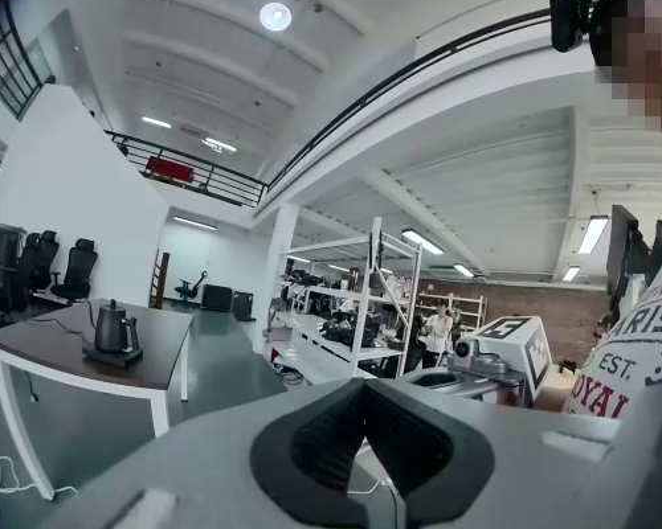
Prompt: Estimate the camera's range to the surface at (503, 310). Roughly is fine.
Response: 391 cm

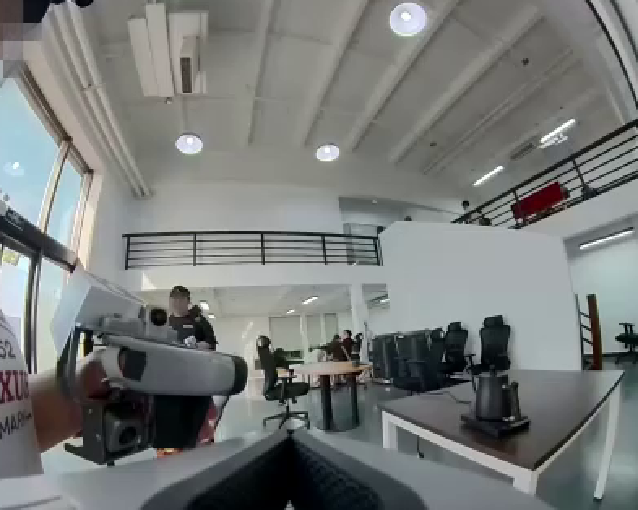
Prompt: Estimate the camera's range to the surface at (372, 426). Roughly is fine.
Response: 230 cm

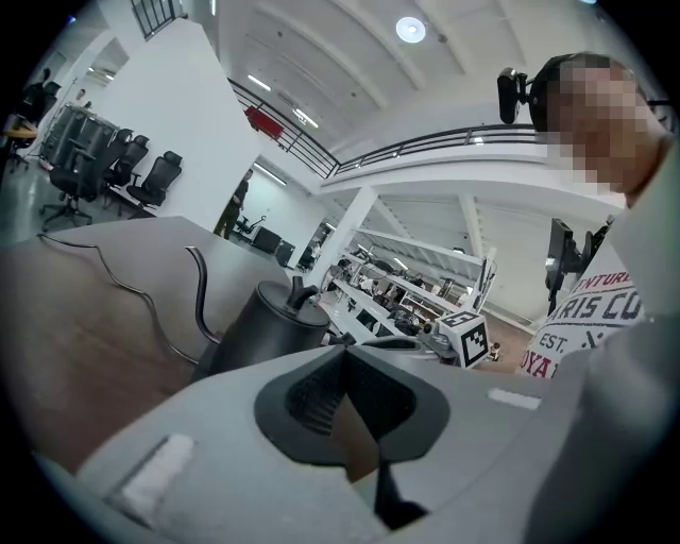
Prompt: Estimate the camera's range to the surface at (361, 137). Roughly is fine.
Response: 454 cm

